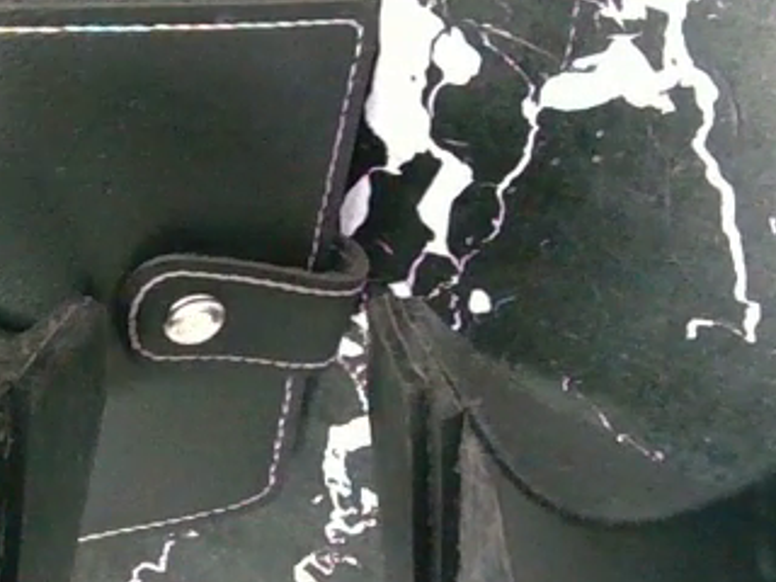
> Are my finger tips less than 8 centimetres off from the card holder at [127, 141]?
Yes
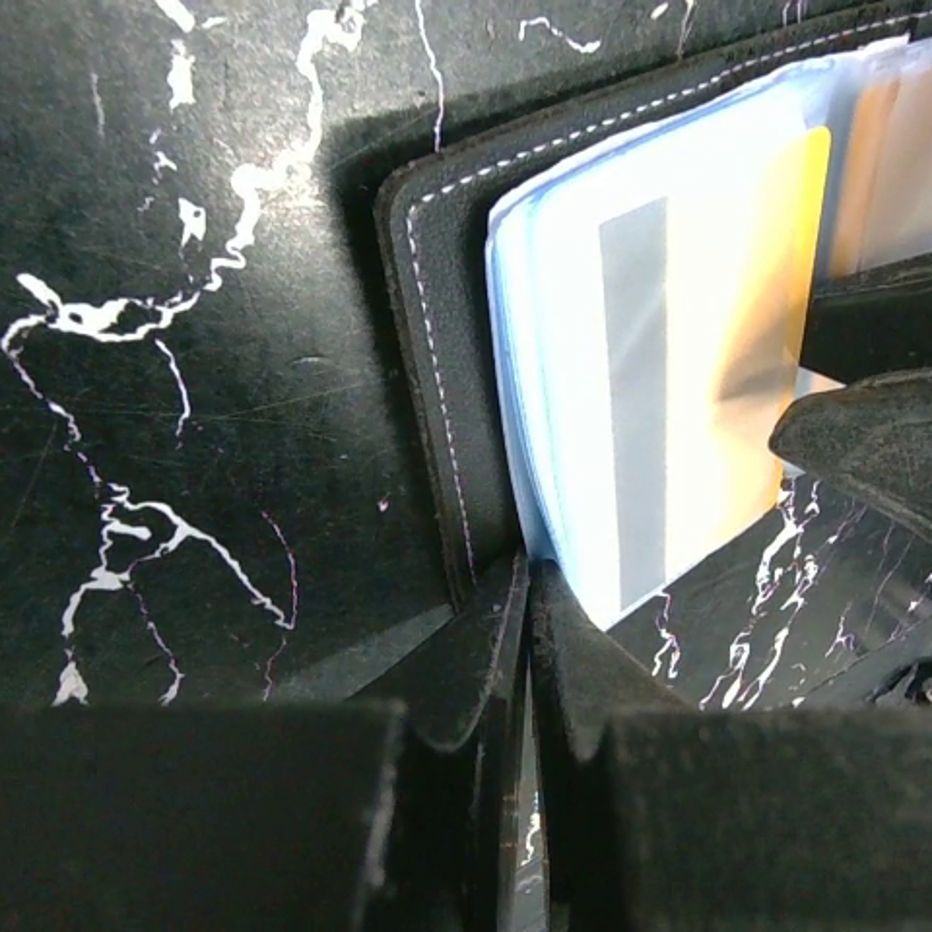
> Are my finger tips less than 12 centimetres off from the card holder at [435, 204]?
Yes
